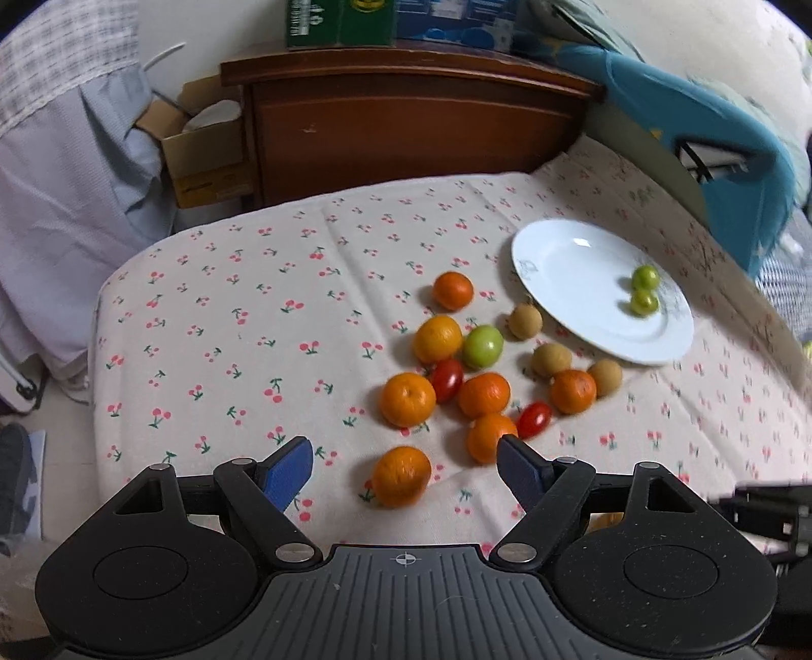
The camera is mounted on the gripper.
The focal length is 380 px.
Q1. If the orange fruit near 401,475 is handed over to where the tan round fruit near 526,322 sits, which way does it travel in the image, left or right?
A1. Right

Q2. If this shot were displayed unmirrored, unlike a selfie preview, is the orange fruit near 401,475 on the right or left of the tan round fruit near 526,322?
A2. Left

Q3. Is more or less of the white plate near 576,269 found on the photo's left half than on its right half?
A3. Less

